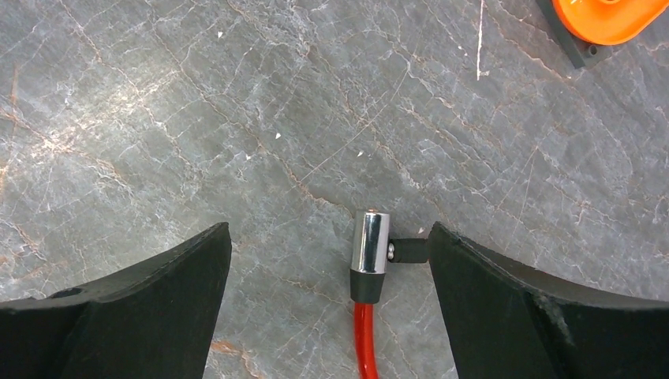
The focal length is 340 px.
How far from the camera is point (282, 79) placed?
22.3 centimetres

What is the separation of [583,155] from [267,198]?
26.3 centimetres

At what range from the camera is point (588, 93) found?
0.931ft

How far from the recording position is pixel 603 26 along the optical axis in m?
0.251

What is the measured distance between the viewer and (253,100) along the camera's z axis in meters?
0.220

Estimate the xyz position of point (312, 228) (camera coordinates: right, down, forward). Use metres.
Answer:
(-0.014, 0.026, 0.232)

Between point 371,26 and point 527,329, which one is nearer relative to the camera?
point 527,329

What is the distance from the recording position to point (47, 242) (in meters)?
0.195

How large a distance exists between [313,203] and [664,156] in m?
0.325

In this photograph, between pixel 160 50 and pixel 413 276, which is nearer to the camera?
pixel 160 50

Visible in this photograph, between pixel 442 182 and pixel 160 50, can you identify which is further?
pixel 442 182

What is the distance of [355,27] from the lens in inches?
9.20

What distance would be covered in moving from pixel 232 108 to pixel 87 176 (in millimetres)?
93

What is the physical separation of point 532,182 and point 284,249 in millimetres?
204

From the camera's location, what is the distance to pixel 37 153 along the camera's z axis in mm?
192

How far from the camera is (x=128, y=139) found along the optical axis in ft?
0.667

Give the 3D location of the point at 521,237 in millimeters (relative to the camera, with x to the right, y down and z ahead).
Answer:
(152, 37, 273)
